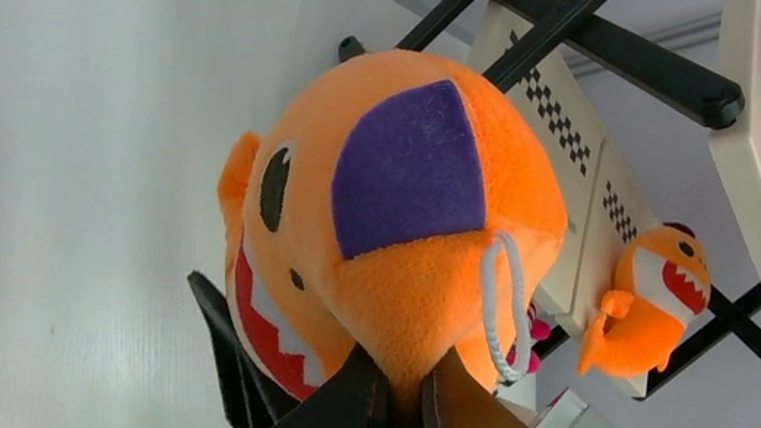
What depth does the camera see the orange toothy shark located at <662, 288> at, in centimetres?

61.7

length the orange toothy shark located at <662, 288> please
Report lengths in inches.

7.5

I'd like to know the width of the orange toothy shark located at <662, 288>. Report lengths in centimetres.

9.1

